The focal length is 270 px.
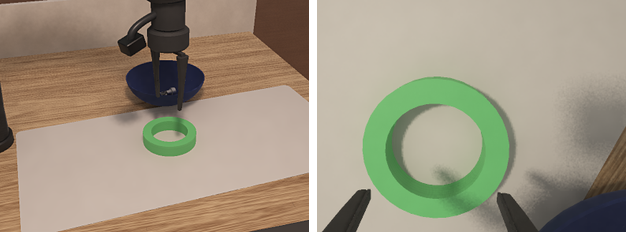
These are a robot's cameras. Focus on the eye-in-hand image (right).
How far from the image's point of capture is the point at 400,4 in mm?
203

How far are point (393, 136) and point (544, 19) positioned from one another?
0.147 m

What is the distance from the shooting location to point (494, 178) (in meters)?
0.211

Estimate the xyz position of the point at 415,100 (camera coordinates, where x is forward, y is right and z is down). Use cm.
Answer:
(19.5, -4.0, -1.1)

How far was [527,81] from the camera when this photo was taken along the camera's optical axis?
0.223 meters

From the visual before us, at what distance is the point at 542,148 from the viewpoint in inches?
9.25

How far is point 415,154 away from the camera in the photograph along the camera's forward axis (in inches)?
8.97

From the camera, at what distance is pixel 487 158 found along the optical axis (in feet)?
0.681

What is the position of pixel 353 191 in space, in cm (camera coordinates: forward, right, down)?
(23.0, -10.5, 6.7)

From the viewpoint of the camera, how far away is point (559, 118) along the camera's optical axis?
9.08 inches

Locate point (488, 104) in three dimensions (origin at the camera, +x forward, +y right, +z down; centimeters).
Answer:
(19.9, 1.2, -0.8)

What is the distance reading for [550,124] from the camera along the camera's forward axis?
0.231m

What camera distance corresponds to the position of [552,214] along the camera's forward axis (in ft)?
0.816
